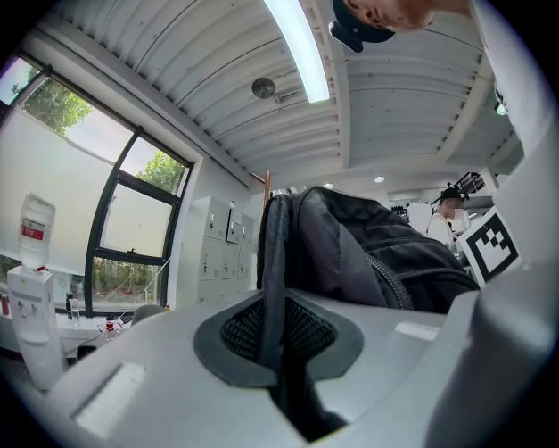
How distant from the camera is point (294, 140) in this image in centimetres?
183.6

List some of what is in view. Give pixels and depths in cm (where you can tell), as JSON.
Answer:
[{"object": "rack", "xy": [267, 182], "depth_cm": 72.9}, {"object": "dark shoulder strap", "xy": [271, 265]}]

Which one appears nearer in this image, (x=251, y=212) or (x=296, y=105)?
(x=296, y=105)

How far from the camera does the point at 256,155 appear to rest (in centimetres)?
214.5

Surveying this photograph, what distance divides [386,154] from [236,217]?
265.9cm

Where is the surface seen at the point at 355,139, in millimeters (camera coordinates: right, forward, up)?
(1147, 1681, 1269)

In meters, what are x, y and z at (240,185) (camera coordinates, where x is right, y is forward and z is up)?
(-0.774, 2.541, 0.770)

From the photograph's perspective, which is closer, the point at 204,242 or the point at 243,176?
the point at 204,242

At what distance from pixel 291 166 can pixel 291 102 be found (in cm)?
123.2

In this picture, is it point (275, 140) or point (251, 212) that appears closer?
point (275, 140)

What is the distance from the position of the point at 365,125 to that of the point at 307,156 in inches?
41.16

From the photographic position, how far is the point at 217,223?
140.1cm

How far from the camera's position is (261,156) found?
216.6 centimetres

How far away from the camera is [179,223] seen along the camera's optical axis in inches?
58.12

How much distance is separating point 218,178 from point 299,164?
1446mm

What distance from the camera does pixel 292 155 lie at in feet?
7.05

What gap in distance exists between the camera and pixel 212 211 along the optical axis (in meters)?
1.35

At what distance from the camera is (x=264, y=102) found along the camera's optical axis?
1242 millimetres
